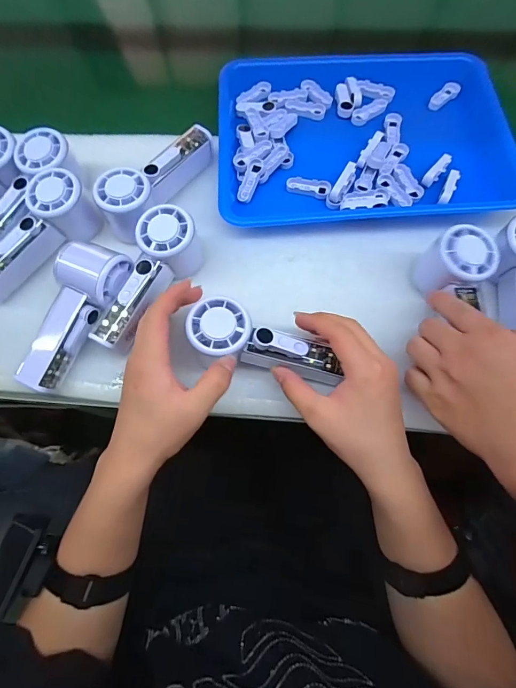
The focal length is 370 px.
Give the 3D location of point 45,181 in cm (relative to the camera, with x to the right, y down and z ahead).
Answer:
(-22.1, -16.9, 38.7)

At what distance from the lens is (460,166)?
437 mm

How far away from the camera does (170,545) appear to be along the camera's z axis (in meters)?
0.431

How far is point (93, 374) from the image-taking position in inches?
14.91

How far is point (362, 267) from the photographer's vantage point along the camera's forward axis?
0.408 m

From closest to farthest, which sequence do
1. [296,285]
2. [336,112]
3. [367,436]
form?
[367,436] → [296,285] → [336,112]

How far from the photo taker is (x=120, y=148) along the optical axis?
19.39 inches

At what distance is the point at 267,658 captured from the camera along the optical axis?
0.297 m

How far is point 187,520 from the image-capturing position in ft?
1.464

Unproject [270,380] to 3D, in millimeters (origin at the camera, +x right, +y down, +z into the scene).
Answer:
(12, 36, 368)

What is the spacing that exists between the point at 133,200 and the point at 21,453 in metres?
0.467

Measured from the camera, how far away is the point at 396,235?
1.319 ft

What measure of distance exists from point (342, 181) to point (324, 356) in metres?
0.208

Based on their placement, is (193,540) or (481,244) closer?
(481,244)

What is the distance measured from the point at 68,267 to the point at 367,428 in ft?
1.052

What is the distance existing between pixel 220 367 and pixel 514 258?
0.304m

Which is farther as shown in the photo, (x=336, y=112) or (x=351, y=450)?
(x=336, y=112)

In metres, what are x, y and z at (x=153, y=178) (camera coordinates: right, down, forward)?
(-0.112, -0.177, 0.397)

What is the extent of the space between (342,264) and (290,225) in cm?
7.5

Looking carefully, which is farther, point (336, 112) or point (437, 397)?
point (336, 112)

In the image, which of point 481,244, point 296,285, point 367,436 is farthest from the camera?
point 296,285

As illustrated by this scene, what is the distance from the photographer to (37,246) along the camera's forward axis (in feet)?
1.306

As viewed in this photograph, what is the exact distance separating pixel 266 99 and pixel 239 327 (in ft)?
1.102
